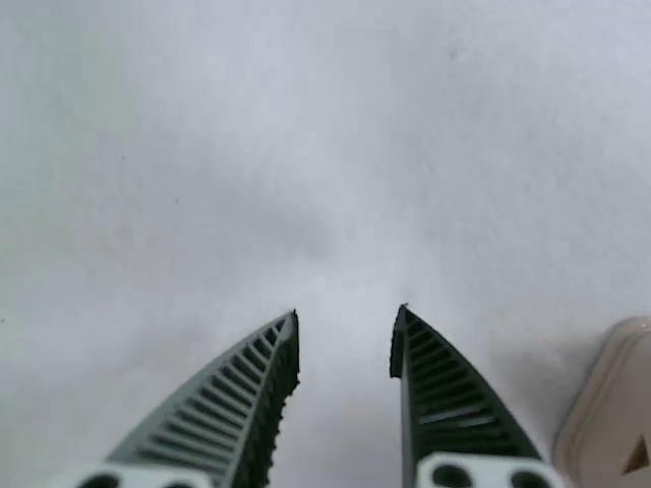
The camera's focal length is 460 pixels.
Estimate the distance between the camera and pixel (226, 293). (in centimetres) Answer in JSON.

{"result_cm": 15.3}

At what distance from the camera does pixel (518, 410) appear? (in centimetres) Answer in JSON.

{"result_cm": 16.0}

Find the distance between pixel (125, 89) and pixel (568, 160). (in centimetres) Answer in JSON.

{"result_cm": 15.5}

distance from camera to pixel (513, 337)? (in centimetres) Answer in JSON.

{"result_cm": 16.1}

Report the depth value at pixel (617, 128). (in centimetres) Answer in JSON.

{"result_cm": 16.8}

please estimate depth for pixel (568, 160)
(in centimetres) Answer in JSON.

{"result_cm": 16.6}

What's the range from the camera to pixel (348, 271)? (in centimetres) Answer in JSON.

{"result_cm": 15.7}

